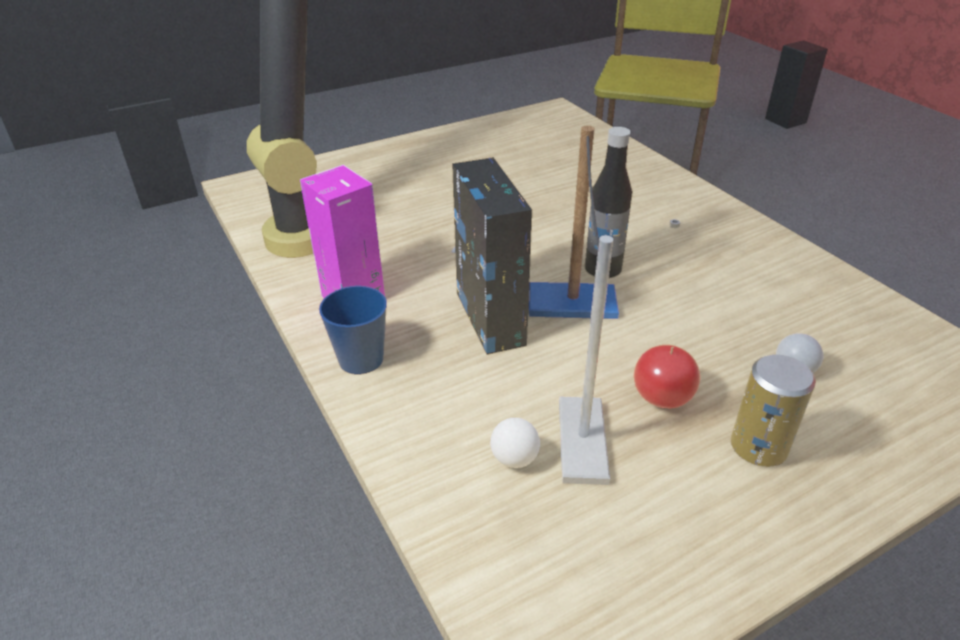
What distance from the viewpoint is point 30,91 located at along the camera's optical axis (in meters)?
3.256

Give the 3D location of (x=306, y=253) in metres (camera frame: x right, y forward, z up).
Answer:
(-0.284, 1.181, 0.109)

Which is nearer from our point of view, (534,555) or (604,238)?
(604,238)

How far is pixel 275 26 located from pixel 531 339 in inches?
22.02

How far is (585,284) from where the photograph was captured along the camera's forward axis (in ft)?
3.586

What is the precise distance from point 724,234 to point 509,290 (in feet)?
1.615

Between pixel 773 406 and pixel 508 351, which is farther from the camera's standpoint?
pixel 508 351

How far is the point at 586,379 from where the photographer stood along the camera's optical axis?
0.795 metres

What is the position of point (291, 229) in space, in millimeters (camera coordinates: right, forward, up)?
(-307, 1173, 147)

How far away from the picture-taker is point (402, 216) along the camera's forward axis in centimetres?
128.5

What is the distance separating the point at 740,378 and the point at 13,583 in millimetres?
1620

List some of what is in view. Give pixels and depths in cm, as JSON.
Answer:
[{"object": "cup", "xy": [360, 339], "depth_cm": 91.4}, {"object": "can", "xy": [772, 410], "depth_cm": 77.6}]

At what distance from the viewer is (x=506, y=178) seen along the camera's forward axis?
3.048 ft

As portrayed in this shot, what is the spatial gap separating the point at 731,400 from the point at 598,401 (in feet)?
0.571

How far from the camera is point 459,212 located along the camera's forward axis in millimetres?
979

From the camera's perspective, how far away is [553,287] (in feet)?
3.569

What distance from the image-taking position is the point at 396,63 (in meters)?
4.006

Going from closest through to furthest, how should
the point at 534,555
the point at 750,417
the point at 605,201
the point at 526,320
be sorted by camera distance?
the point at 534,555, the point at 750,417, the point at 526,320, the point at 605,201
